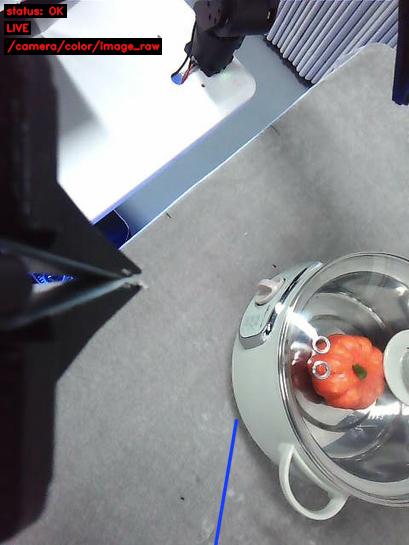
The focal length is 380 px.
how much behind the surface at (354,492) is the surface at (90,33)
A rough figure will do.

~166mm

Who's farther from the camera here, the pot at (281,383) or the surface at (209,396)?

the surface at (209,396)

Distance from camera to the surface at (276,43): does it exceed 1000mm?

yes

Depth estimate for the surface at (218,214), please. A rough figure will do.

~509mm

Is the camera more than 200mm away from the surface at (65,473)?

yes

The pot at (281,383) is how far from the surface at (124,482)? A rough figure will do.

~204mm

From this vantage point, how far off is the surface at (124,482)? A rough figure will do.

~404mm

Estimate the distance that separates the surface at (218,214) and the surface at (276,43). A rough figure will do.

~1432mm

